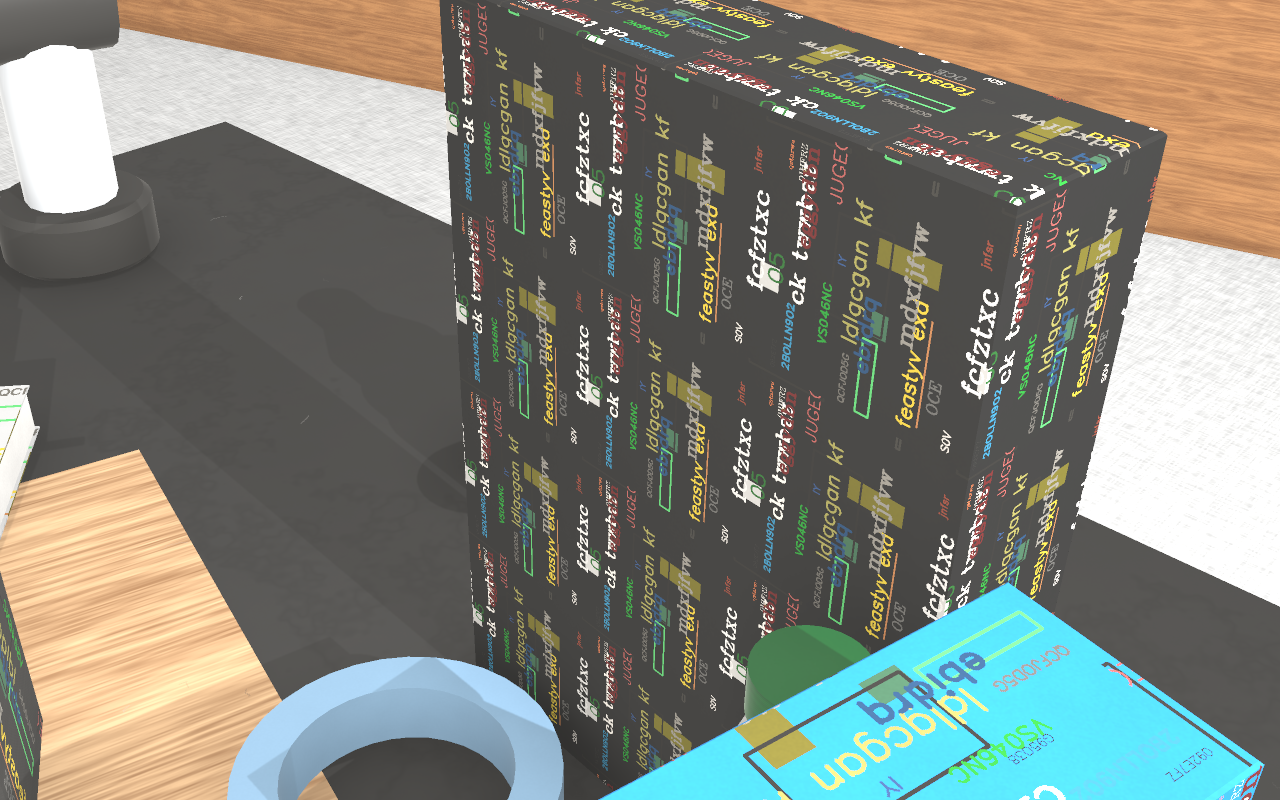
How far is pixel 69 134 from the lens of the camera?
2.473 ft

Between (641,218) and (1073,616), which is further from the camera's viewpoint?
(1073,616)

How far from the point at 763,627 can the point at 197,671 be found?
0.248m

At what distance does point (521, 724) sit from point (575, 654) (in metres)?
0.032

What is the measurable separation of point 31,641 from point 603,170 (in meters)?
0.320

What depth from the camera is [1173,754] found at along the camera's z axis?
244 mm

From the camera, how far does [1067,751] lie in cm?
24.4

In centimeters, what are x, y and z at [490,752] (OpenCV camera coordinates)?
(-5.2, 12.2, 49.0)

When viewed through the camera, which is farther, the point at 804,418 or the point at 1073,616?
the point at 1073,616

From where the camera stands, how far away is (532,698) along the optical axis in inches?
19.79

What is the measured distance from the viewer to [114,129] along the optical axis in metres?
2.761

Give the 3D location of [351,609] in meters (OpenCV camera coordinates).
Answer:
(-0.114, 0.083, 0.559)

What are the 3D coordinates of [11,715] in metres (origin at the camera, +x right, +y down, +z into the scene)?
(-0.201, 0.101, 0.451)

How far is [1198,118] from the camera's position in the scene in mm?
2342

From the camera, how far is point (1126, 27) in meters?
2.321

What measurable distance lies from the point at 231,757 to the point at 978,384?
31.6 centimetres

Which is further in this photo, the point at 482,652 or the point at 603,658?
the point at 482,652

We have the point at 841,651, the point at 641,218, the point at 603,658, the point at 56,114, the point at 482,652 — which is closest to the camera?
the point at 841,651

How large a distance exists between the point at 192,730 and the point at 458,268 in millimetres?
200

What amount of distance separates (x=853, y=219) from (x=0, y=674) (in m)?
0.309

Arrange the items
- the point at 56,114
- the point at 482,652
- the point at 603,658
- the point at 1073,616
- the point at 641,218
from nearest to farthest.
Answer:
the point at 641,218, the point at 603,658, the point at 482,652, the point at 1073,616, the point at 56,114

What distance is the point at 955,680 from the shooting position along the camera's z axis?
0.846 feet

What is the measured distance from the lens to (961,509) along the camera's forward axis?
31.4cm
